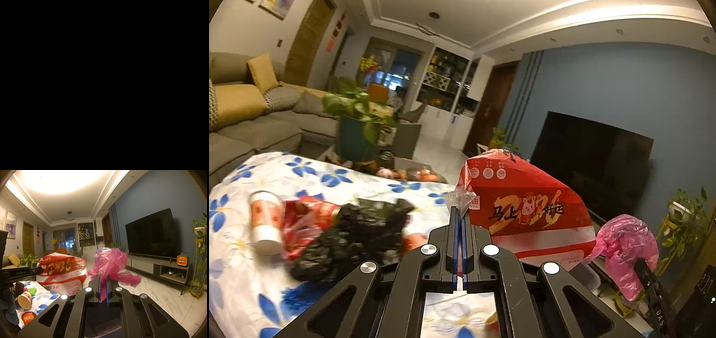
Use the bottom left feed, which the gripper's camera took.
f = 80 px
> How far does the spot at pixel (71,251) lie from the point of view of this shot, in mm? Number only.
3476
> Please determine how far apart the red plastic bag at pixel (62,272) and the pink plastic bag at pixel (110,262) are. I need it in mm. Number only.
126
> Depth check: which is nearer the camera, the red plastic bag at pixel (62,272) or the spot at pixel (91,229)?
red plastic bag at pixel (62,272)
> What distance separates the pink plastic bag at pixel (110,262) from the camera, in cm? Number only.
11.4
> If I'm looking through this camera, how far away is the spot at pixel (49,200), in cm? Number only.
196.1
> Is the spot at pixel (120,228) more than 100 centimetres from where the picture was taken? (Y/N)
Y.
